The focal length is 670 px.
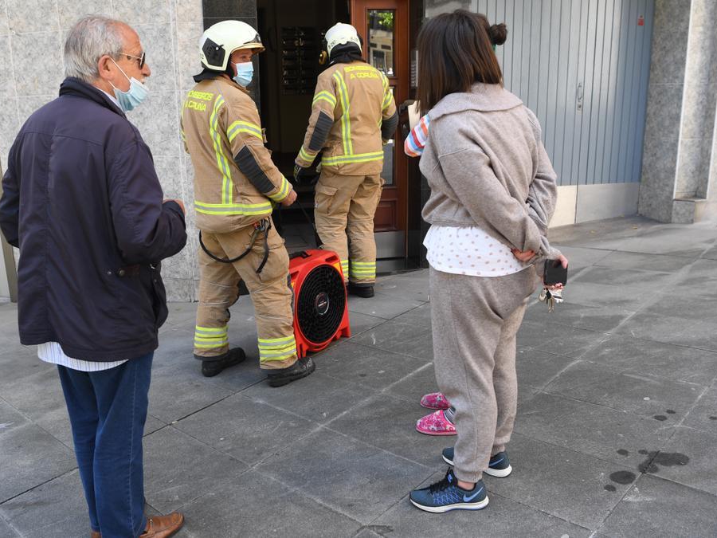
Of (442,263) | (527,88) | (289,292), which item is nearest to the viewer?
(442,263)

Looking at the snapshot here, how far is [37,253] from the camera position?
217cm

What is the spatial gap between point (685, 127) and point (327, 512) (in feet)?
23.1

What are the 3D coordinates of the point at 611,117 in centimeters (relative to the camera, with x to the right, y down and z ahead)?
(300, -180, 811)

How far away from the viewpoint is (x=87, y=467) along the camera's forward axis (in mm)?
2484

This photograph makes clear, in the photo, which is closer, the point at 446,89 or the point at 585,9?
the point at 446,89

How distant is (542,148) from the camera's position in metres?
2.65

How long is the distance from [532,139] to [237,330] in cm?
308

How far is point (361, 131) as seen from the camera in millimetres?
5285

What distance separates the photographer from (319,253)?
14.8 feet

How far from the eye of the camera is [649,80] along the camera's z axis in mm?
8218

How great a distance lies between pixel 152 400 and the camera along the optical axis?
3.87 meters

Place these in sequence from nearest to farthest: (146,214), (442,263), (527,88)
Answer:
(146,214) < (442,263) < (527,88)

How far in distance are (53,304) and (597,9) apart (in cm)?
734

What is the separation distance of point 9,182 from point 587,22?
7032 mm

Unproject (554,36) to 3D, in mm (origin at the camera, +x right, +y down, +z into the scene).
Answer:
(2167, -2575, 7521)

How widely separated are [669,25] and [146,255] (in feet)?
25.1

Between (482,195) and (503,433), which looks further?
(503,433)

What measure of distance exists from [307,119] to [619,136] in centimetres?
518

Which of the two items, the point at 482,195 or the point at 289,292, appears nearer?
the point at 482,195

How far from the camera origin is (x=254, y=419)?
360 cm

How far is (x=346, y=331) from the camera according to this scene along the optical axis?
4.79m

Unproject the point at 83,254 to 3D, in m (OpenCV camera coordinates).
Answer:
(-0.91, -0.05, 2.16)
